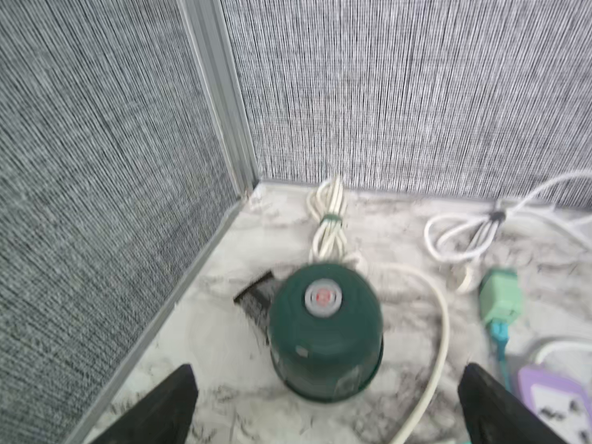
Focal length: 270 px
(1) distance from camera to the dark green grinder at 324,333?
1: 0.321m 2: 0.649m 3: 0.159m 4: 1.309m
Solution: 3
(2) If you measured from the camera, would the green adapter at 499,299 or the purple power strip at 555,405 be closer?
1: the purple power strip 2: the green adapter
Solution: 1
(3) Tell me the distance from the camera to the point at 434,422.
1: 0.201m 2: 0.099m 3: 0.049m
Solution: 1
